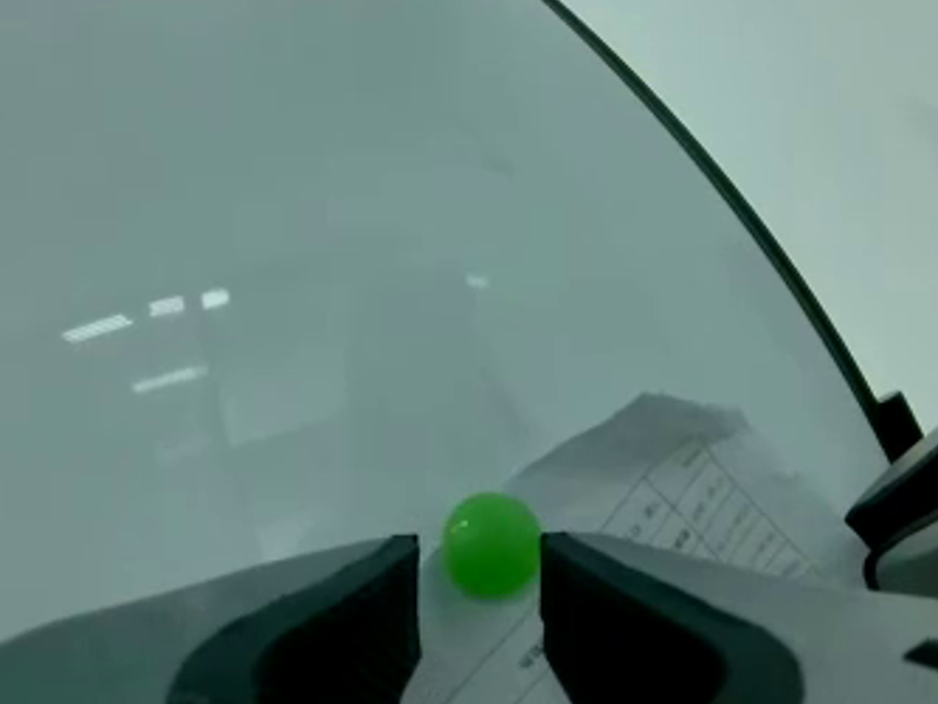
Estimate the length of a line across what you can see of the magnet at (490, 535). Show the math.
Actual size ~ 3.0 cm
Opposite edges: (485, 597), (495, 493)
Size in pixels = sqrt((495 - 485)**2 + (597 - 493)**2) = 104 px
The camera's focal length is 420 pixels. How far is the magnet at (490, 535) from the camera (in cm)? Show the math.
Depth = focal length * actual size / size in pixels = 420 * 3.0 / 104 = 12.1 cm
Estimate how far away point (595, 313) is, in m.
0.177
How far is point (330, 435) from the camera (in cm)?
12.2
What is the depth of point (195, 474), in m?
0.105
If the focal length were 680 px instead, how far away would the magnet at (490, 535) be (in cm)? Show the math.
Depth = focal length * actual size / size in pixels = 680 * 3.0 / 104 = 19.6 cm
